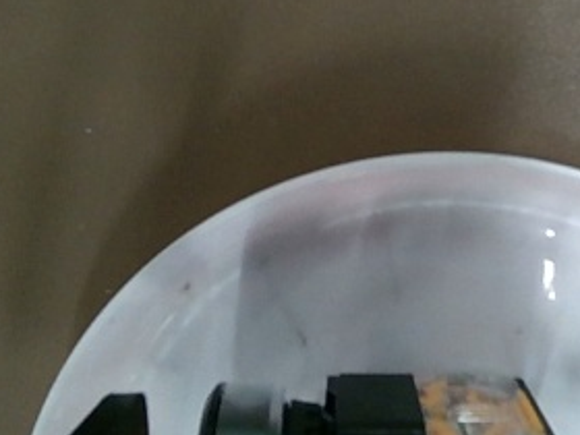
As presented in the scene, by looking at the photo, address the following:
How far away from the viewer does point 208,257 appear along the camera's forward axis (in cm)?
17.8

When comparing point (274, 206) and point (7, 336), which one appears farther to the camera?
point (7, 336)

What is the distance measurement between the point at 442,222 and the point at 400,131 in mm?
22

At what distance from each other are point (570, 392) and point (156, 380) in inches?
3.63

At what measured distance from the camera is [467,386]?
0.174m

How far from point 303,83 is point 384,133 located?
21 mm

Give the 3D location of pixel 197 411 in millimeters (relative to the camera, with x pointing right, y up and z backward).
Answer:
(-20, -43, -193)

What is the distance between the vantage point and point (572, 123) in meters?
0.167

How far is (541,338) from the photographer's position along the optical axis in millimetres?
173

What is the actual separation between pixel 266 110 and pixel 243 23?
0.020 m

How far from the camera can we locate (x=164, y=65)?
0.594ft

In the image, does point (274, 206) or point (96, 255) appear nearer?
point (274, 206)

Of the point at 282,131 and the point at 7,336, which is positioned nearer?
the point at 282,131

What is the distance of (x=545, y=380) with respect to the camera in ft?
0.574

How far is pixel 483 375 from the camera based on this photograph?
0.177m

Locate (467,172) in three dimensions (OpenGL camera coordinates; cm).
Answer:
(3.6, 0.9, -16.0)

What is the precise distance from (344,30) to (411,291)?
0.059m

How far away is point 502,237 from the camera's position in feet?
0.550

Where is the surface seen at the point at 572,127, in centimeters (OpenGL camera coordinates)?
(6.1, 1.9, -16.7)

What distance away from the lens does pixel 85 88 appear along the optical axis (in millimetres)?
186

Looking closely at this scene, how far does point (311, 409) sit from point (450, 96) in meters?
0.070
